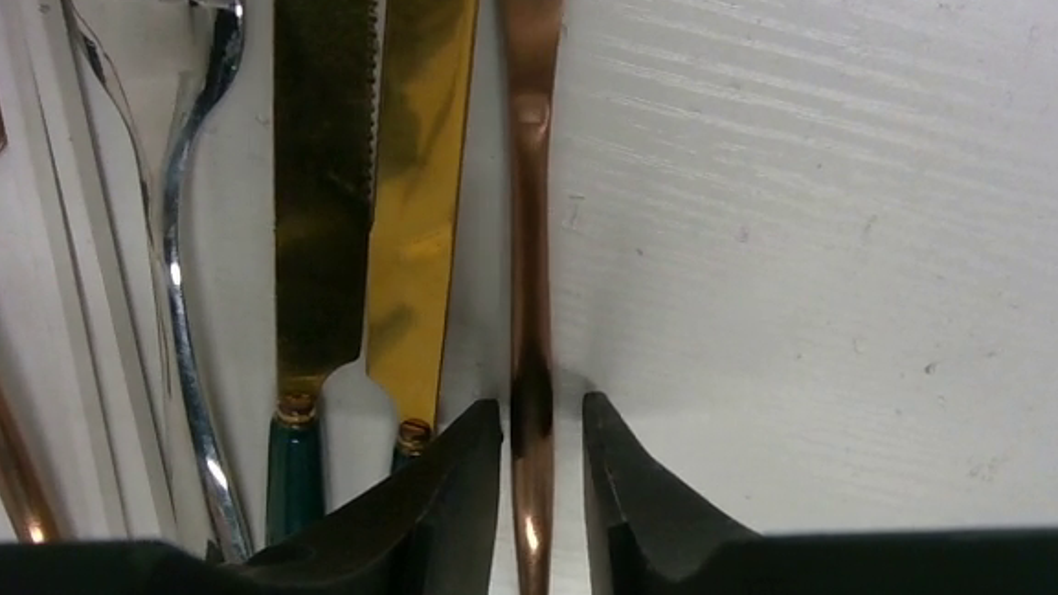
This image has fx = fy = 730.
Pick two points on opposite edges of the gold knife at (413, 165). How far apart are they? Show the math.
Actual size ~ 1.4 cm
Opposite edges: (378, 162), (460, 170)
Size in pixels = sqrt((460 - 378)**2 + (170 - 162)**2) = 82 px
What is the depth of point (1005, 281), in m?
0.139
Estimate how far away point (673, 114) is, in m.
0.122
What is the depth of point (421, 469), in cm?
10.2
